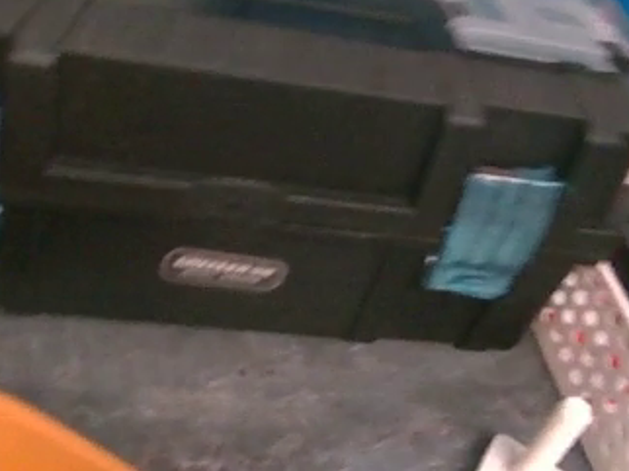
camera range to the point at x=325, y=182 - 354 mm
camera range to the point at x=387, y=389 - 433 mm
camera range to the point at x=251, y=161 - 341 mm
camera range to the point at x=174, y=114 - 319 mm
